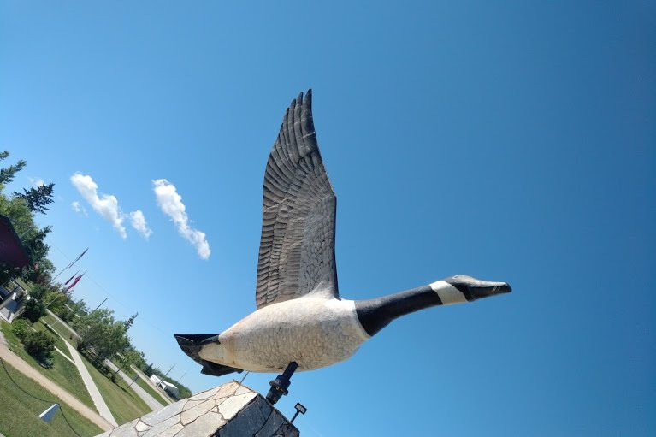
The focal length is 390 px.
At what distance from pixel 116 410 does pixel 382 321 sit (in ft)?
82.7

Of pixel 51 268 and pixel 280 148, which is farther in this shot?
pixel 51 268

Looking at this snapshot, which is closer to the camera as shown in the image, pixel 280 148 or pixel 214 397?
pixel 214 397

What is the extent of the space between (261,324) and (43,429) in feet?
36.7

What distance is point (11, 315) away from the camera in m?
25.8

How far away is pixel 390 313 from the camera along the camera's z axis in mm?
5102

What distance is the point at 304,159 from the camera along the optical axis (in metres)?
6.66

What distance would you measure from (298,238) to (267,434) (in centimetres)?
286

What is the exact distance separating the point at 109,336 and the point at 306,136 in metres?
38.1

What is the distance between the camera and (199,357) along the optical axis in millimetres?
6480

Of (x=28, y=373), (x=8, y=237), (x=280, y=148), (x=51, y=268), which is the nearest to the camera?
(x=280, y=148)

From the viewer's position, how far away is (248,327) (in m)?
5.77

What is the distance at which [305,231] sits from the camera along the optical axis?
6238 millimetres

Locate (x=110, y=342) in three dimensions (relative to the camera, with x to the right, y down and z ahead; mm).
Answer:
(-20348, 11616, 36281)

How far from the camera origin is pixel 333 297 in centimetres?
549

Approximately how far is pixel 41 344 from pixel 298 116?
21679mm

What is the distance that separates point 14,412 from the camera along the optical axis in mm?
11641

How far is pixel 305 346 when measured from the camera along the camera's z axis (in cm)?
516

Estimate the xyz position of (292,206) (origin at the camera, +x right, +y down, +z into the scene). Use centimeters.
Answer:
(-61, -20, 654)

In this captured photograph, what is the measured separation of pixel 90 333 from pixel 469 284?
40.7 m

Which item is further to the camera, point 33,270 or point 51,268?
point 51,268

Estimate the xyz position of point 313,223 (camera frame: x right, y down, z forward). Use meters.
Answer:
(-0.23, 0.08, 6.19)

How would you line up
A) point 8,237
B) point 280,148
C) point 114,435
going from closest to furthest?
1. point 114,435
2. point 280,148
3. point 8,237
